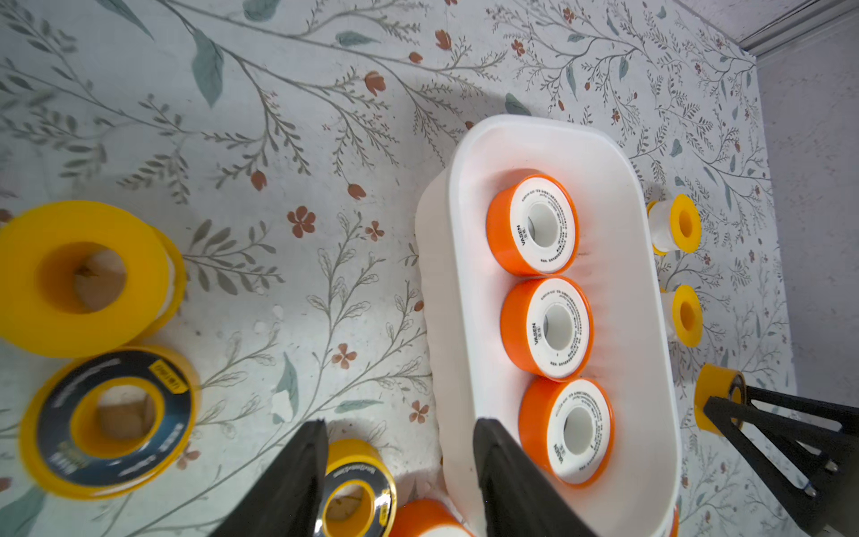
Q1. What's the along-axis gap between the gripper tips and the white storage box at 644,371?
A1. 0.099 m

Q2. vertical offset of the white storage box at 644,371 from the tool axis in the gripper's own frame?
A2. 0.073 m down

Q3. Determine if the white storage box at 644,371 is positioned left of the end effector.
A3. no

